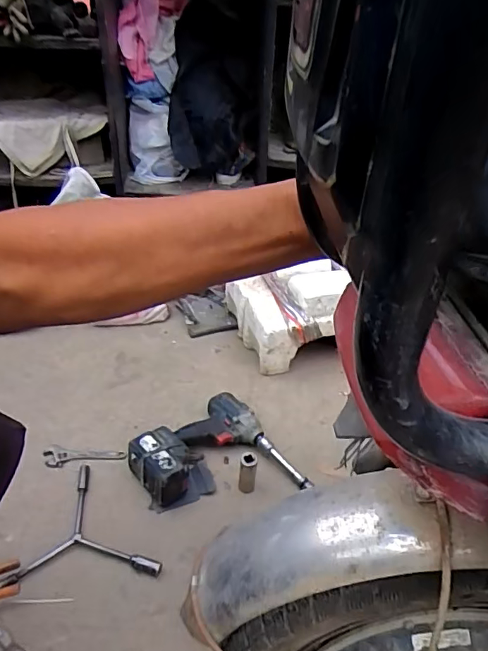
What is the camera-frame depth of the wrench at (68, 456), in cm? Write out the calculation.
Edge pixels: (42, 456), (126, 456)
Actual span parallel to the image plane ≈ 15.0 cm
Span in pixels = 126 - 42 = 84 px
Focal length ≈ 480 px
Depth = focal length × actual span / span in pixels = 480 × 15.0 / 84 = 85.7 cm
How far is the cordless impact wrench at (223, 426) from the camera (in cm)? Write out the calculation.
Edge pixels: (129, 444), (311, 485)
Actual span parallel to the image plane ≈ 33.2 cm
Span in pixels = √((311 - 129)² + (485 - 444)²) = 187 px
Depth = focal length × actual span / span in pixels = 480 × 33.2 / 187 = 85.2 cm
